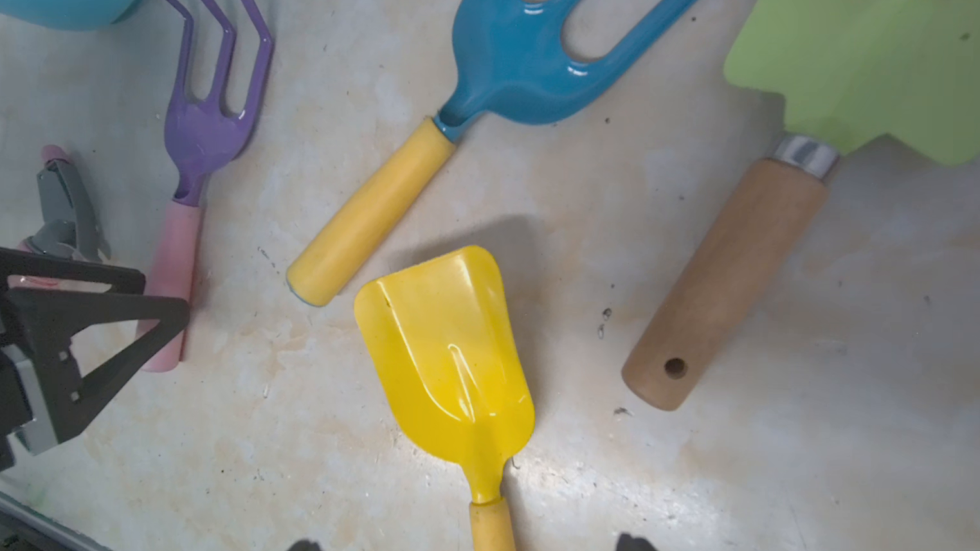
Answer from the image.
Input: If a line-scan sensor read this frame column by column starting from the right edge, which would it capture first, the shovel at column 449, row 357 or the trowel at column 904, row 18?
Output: the trowel
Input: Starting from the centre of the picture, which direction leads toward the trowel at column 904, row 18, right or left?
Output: right
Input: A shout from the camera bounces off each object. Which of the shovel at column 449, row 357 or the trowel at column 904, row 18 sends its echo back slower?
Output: the shovel
